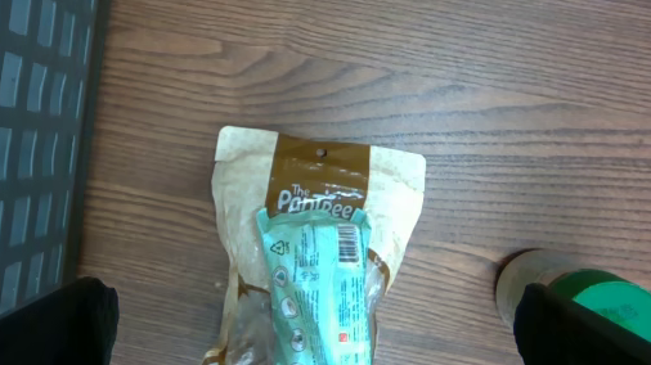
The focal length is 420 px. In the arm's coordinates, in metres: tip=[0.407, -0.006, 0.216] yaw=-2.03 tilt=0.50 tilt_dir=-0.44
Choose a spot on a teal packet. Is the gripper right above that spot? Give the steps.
Teal packet: pixel (314, 242)
Going straight down, the gripper lands at: (311, 217)
Gap right in the image: about 0.002 m
Gap up in the image: about -0.015 m
Image right, in the arm's axes = (cos(yaw), sin(yaw)) = (cos(-2.03), sin(-2.03)) = (-0.443, -0.896)
Image up, in the arm's axes = (-sin(yaw), cos(yaw)) = (0.896, -0.443)
Move = gap right * image right + gap up * image up = 0.002 * (-0.443, -0.896) + (-0.015) * (0.896, -0.443) = (-0.014, 0.005) m
Target = tip + move = (0.407, -0.006) + (-0.014, 0.005) = (0.393, -0.001) m
Distance to move = sqrt((-0.014)^2 + 0.005^2) = 0.015 m
Lined up (within 0.02 m)? 0.015 < 0.02, so yes
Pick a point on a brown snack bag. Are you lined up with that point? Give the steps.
Brown snack bag: pixel (286, 174)
Going straight down, the gripper lands at: (311, 217)
Gap right in the image: about -0.018 m
Gap up in the image: about 0.028 m
Image right, in the arm's axes = (cos(yaw), sin(yaw)) = (cos(-2.03), sin(-2.03)) = (-0.443, -0.896)
Image up, in the arm's axes = (-sin(yaw), cos(yaw)) = (0.896, -0.443)
Move = gap right * image right + gap up * image up = -0.018 * (-0.443, -0.896) + 0.028 * (0.896, -0.443) = (0.033, 0.004) m
Target = tip + move = (0.407, -0.006) + (0.033, 0.004) = (0.440, -0.002) m
Distance to move = sqrt(0.033^2 + 0.004^2) = 0.033 m
Lined up (within 0.02 m)? 0.033 >= 0.02, so no
